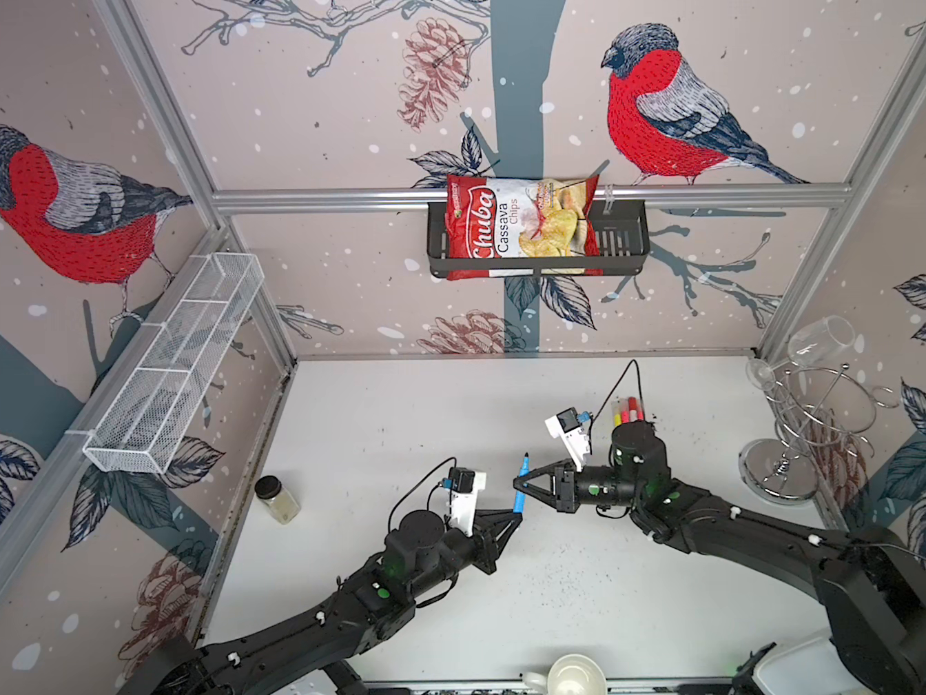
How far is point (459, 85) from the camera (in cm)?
83.7
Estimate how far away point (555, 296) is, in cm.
116.4
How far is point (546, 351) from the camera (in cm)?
126.3
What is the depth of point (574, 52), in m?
0.802
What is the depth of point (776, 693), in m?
0.621
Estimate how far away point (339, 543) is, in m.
0.957
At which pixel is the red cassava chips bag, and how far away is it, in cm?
(495, 227), 89.9 cm
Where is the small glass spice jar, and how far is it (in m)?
(272, 493), 0.886 m
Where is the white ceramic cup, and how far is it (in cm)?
(575, 683), 76.6 cm
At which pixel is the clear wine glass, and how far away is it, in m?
(835, 332), 0.824 m
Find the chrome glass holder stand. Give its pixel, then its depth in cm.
(825, 407), 103.4 cm
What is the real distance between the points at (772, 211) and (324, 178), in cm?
87.2
